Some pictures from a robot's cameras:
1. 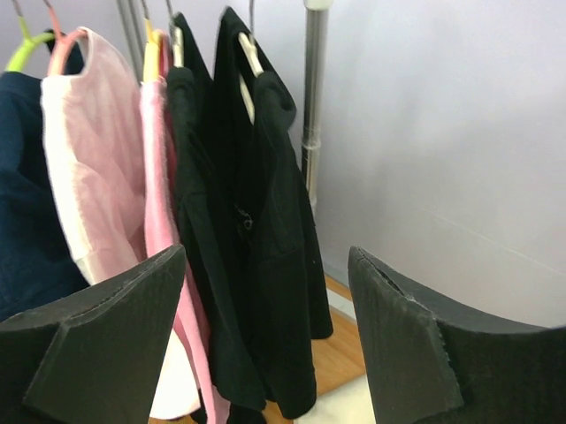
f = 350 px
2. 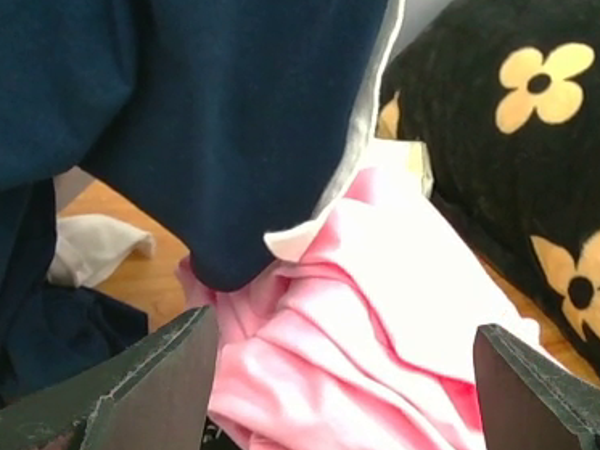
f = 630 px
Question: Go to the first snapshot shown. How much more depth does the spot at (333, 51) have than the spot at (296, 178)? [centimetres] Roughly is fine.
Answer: It's 22 centimeters farther away.

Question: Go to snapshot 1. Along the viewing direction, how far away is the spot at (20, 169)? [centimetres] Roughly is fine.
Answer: Close to 27 centimeters.

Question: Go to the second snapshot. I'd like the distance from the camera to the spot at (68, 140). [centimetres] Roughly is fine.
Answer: It's roughly 24 centimeters from the lens.

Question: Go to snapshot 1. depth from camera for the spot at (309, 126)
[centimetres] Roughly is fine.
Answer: The depth is 40 centimeters.

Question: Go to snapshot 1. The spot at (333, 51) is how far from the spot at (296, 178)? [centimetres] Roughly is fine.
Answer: ~31 centimeters

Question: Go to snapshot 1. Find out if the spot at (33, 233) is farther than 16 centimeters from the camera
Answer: Yes.

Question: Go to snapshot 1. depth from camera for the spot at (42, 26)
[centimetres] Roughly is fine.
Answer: Estimated at 61 centimeters.

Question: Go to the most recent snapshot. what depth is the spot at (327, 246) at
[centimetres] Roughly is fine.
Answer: Estimated at 28 centimeters.

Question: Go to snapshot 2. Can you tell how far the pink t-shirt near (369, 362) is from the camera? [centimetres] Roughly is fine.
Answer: 26 centimeters.

